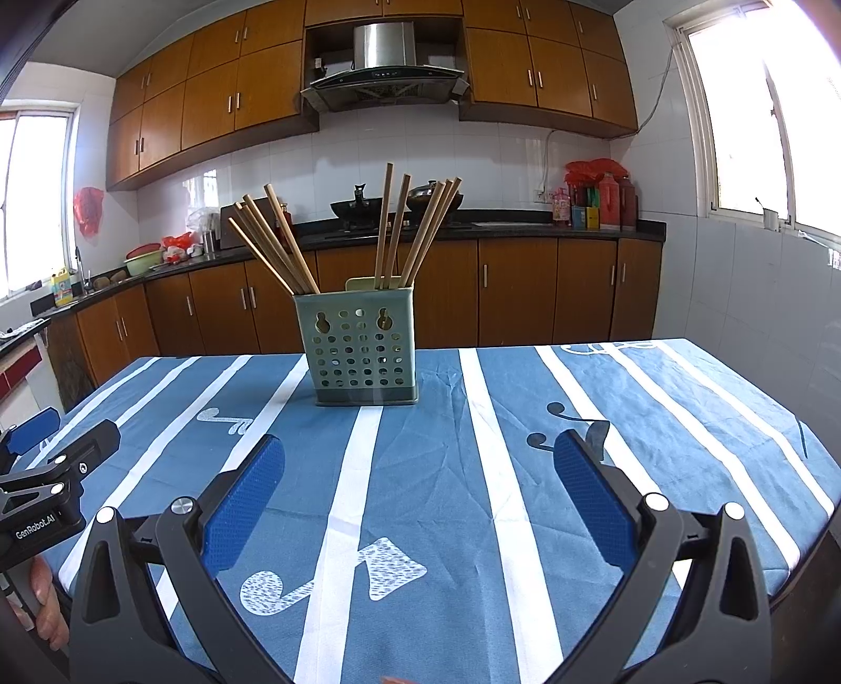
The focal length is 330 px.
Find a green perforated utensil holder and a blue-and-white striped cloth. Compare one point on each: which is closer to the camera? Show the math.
Green perforated utensil holder: at (357, 333), depth ≈ 35.7 cm
Blue-and-white striped cloth: at (419, 544), depth ≈ 20.8 cm
Depths: 20.8 < 35.7
Answer: blue-and-white striped cloth
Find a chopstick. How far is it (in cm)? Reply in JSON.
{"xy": [389, 262], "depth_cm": 31.8}
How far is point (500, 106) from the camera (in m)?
1.405
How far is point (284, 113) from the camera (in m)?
1.312
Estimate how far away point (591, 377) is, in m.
0.427
